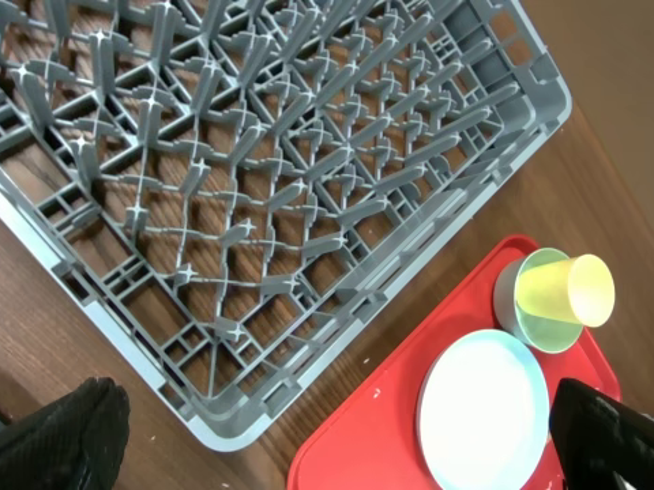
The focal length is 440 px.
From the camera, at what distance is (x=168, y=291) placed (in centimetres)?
36.5

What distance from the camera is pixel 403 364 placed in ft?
1.49

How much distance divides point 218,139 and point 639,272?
61.3cm

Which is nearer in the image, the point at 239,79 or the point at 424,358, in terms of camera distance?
the point at 239,79

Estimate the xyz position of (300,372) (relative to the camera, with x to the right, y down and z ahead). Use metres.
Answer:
(-0.018, 0.088, 0.307)

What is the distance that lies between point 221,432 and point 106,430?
205 mm

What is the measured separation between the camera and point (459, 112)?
50.8cm

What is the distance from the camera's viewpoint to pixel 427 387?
448mm

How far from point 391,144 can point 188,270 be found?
250mm

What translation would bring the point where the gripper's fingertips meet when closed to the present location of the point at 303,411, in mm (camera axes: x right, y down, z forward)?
(-24, 120, 314)

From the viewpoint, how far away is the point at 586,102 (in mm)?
611

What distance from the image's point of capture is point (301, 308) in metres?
0.41

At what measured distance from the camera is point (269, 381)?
1.117 ft

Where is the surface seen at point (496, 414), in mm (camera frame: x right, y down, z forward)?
(191, 191, 489)

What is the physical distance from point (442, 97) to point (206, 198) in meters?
0.28

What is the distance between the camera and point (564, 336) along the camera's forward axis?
490mm

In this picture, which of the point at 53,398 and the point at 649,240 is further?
the point at 649,240

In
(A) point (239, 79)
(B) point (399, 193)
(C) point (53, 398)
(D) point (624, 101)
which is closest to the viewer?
(C) point (53, 398)

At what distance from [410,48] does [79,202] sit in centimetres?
37.2

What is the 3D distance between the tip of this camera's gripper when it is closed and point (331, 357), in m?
0.23

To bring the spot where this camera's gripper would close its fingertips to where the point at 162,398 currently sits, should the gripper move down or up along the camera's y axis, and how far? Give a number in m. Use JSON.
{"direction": "down", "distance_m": 0.058}

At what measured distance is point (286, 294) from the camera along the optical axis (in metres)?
0.41

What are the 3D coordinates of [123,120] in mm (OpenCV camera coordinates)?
(-169, -104, 370)

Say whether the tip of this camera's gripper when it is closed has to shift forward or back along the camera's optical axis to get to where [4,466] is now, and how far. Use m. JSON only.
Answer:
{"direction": "back", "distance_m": 0.031}

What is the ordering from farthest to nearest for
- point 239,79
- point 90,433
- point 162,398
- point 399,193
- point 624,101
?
point 624,101, point 399,193, point 239,79, point 162,398, point 90,433

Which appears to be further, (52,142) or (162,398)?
(52,142)

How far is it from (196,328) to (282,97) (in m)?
0.23
